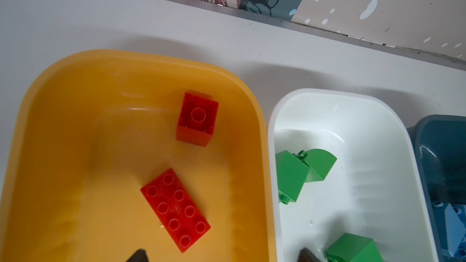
Measuring sideways from the yellow tub at 95,143, which edge of the frame, right or left, could a ruler reach only in the longest distance?
Answer:
right
Which way should the gripper move sideways to bump into the green brick at 354,259, right or left, from the camera's view?
Answer:
right
If you cut the photo in half but wanted to keep the part of the yellow tub at 95,143, which half would you throw away, right or left?
Answer:
right
Would pulling the green brick at 354,259 to the left bring it closer to the centre of the photo?
Answer:
yes
